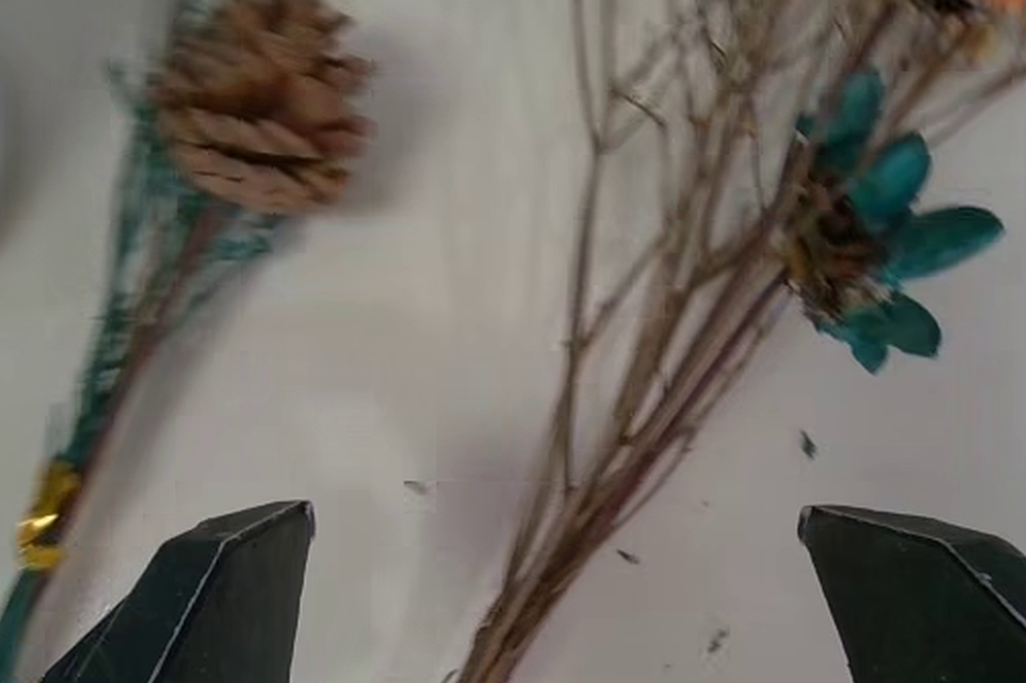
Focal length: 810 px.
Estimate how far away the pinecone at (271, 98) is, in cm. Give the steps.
Actual span ≈ 3.9 cm
Opposite edges: (174, 50), (362, 144)
Apparent span = √((362 - 174)² + (144 - 50)²) = 210 px
Depth = focal length · actual span / apparent span = 810 · 3.9 / 210 = 15.0 cm
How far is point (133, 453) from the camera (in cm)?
16.6
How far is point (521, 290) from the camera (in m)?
0.178
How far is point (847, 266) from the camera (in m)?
0.164
